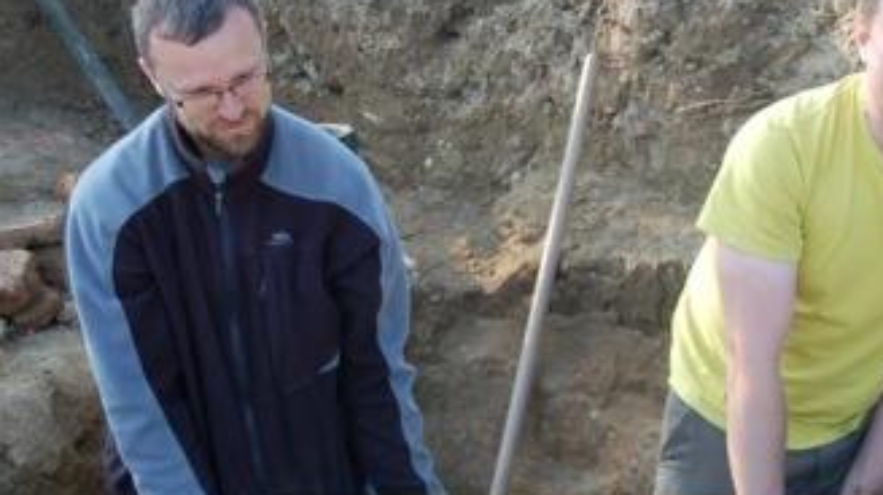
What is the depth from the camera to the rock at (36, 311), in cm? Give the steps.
Edge pixels: (19, 329), (61, 291)
Real size parallel to the image plane ≈ 17.6 cm
Apparent size = √((61 - 19)² + (329 - 291)²) = 57 px
Focal length ≈ 1580 px
Distance from the camera = focal length × real size / apparent size = 1580 × 17.6 / 57 = 487.9 cm
